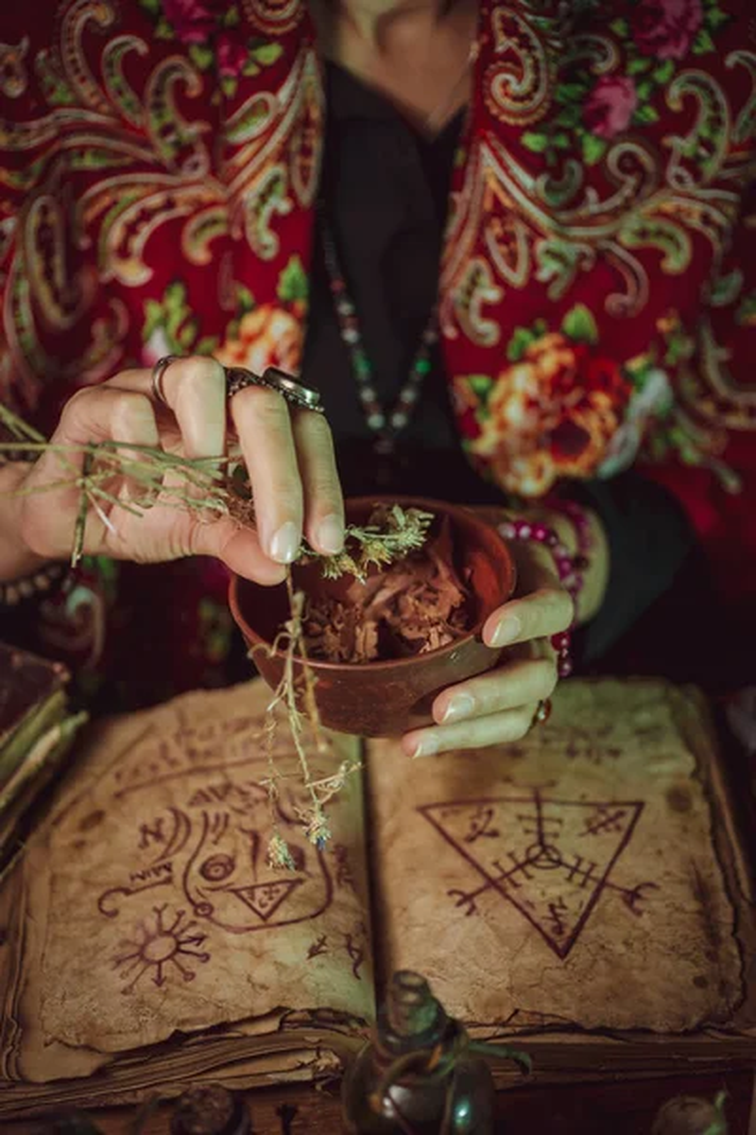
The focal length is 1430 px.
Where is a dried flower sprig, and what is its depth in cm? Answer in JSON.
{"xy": [375, 543], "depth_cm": 62.0}
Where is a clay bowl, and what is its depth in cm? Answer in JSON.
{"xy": [395, 676], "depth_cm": 58.7}
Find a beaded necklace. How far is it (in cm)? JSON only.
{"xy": [361, 360], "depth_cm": 87.8}
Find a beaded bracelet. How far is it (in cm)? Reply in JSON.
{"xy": [562, 566], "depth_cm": 78.0}
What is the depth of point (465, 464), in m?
0.887
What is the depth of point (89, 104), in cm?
77.9
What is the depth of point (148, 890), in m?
0.654
